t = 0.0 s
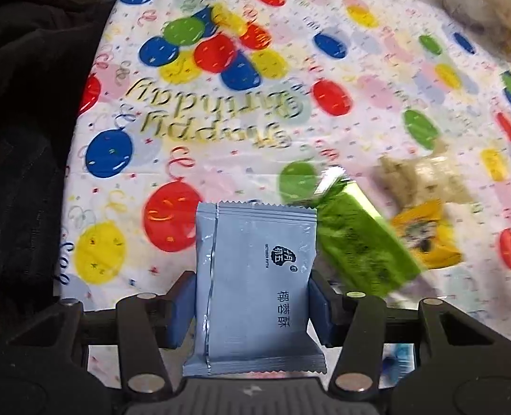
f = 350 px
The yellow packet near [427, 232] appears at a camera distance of 24 cm.
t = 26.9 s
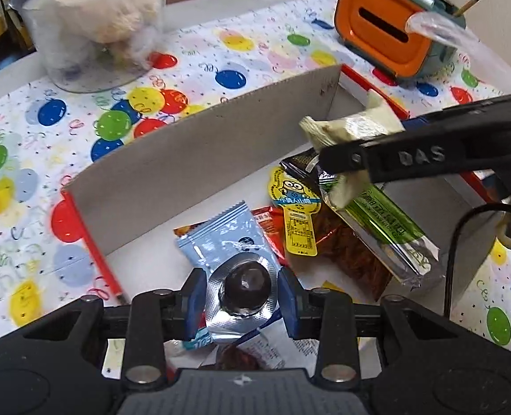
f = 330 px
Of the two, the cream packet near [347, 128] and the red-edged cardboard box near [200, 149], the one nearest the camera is the cream packet.
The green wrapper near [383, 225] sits 25 cm from the camera.
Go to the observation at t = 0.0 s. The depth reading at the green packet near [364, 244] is 22 cm.
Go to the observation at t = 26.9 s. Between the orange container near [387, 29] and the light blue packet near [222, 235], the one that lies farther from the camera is the orange container.
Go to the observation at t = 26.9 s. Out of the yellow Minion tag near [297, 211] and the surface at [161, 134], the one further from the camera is the yellow Minion tag near [297, 211].
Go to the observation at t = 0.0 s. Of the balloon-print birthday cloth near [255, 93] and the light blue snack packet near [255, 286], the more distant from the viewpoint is the balloon-print birthday cloth.
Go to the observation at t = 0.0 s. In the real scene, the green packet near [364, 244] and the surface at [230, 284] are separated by 11 cm, point to point.
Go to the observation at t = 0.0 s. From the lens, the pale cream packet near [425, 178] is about 25 cm away.
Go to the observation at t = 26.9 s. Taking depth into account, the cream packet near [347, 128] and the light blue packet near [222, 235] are 12 cm apart.
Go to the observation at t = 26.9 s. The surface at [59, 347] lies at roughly 6 cm from the camera.
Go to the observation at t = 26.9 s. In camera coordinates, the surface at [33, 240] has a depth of 28 cm.
